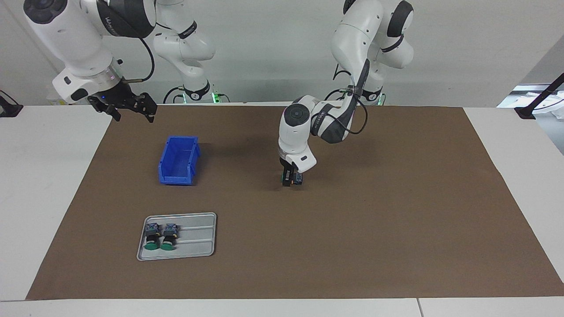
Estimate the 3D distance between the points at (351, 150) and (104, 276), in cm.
94.7
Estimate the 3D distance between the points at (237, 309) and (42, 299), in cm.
55.5
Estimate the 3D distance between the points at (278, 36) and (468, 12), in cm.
109.9
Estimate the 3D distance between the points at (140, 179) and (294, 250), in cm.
61.8
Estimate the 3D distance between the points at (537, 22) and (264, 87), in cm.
171.0
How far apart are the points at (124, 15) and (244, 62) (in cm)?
130.6
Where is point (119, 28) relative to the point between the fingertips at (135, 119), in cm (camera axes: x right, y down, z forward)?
8.8, -14.6, -21.7
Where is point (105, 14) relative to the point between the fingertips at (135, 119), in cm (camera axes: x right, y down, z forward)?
7.5, -16.2, -23.9
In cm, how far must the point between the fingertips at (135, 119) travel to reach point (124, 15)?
30.9
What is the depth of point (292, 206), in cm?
95.4
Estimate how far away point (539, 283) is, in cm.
82.3
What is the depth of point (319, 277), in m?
0.821
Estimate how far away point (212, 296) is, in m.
0.782
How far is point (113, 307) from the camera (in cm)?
76.3
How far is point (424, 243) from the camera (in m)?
0.882
